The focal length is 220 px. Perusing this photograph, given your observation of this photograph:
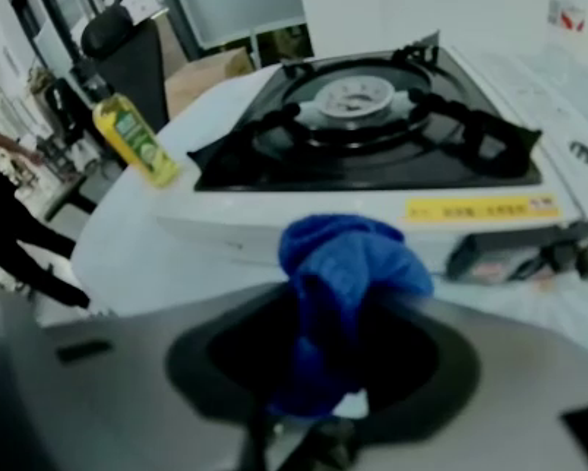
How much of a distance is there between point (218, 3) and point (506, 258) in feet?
5.749

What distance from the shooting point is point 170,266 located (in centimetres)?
23.2

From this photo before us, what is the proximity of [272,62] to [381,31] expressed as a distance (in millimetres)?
1030

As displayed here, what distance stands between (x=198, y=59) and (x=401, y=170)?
1762 mm

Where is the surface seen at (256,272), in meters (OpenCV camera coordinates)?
(-0.032, 0.033, 0.197)

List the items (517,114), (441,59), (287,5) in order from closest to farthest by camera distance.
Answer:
1. (517,114)
2. (441,59)
3. (287,5)

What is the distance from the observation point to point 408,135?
0.112 metres

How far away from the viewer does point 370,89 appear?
6.00 inches

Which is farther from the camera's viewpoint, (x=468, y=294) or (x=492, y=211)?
(x=468, y=294)

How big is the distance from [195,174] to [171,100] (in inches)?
52.47

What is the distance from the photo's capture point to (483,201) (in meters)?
0.080

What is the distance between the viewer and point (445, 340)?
0.054 meters

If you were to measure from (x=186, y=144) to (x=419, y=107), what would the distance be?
393 millimetres

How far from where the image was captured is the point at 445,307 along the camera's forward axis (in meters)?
0.069

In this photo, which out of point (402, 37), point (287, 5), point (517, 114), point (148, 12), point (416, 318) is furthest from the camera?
point (148, 12)

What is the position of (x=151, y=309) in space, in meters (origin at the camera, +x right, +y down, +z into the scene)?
(-0.144, 0.081, 0.215)

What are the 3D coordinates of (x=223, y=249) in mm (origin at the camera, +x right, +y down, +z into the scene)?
(-53, 11, 169)

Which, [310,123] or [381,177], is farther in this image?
[310,123]

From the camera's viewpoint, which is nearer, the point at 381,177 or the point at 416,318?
the point at 416,318

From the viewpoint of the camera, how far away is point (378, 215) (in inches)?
3.83

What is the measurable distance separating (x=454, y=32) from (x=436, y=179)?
3.528 ft

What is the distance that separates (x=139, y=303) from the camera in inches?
8.78

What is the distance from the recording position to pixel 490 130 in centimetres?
7.7
